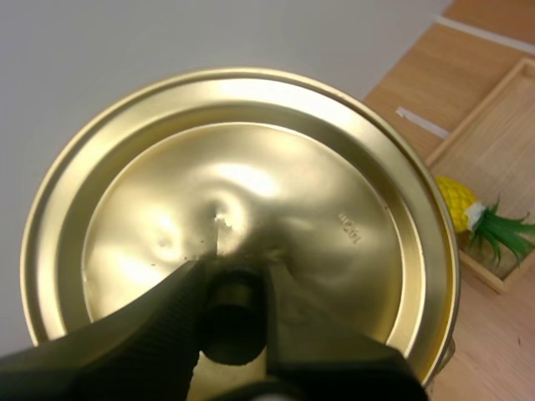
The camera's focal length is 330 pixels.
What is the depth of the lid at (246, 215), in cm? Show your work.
Physical size ≈ 16.2 cm
Endpoints: (37, 194), (453, 236)
Apparent size = sqrt((453 - 37)^2 + (236 - 194)^2) = 418 px
Depth = focal length * physical size / apparent size = 330 * 16.2 / 418 = 12.8 cm
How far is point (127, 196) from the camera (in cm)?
13.5
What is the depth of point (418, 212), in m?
0.127
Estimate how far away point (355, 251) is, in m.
0.139
